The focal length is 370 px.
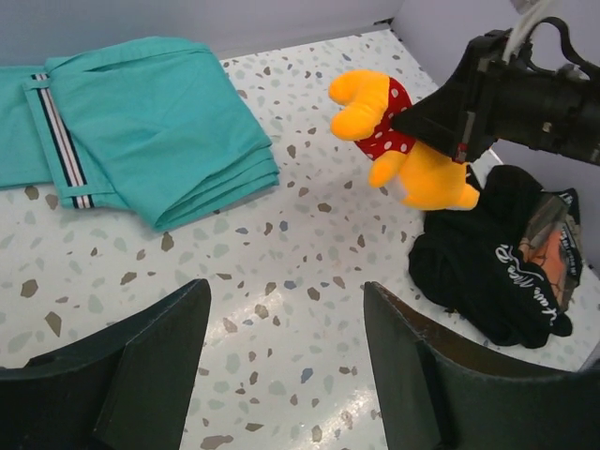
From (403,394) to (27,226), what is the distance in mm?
442

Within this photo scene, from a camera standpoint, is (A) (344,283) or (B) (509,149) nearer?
(A) (344,283)

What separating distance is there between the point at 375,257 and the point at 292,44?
1.376 feet

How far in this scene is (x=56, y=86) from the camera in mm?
412

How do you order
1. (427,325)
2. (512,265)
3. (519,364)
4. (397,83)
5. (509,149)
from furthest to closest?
(509,149) → (512,265) → (397,83) → (427,325) → (519,364)

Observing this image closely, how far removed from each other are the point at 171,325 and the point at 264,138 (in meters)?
0.420

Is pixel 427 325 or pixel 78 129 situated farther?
pixel 78 129

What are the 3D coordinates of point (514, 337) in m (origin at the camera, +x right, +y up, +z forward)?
(0.288, -0.152, 0.501)

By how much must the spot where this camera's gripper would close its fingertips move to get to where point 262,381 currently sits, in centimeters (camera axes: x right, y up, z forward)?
(-4.0, -14.3, 25.0)

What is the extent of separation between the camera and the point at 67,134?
418mm

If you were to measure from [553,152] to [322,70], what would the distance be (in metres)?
0.462

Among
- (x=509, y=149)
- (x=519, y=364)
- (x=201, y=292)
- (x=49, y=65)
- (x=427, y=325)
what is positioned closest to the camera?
(x=519, y=364)

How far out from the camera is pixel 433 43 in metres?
0.781

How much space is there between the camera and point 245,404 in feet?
1.257

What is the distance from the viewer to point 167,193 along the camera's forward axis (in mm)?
413

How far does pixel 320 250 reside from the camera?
19.40 inches

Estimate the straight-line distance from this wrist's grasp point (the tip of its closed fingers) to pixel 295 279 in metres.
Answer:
0.318

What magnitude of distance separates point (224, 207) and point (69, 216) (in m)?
0.174

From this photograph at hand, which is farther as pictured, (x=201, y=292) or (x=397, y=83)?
(x=397, y=83)

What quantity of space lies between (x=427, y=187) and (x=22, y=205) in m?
0.440

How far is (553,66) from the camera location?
0.625m

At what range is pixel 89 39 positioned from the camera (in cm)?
46.9

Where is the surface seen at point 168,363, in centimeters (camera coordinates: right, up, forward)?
(-3.8, -3.7, 10.1)

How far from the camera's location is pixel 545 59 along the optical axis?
631mm

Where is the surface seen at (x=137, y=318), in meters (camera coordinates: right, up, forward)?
(-0.046, -0.025, 0.100)

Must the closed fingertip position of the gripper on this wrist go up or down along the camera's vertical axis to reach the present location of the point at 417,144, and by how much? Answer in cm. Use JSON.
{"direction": "up", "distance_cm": 11.2}

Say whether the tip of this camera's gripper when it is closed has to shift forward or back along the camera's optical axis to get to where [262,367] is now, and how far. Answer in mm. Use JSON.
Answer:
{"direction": "forward", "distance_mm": 256}
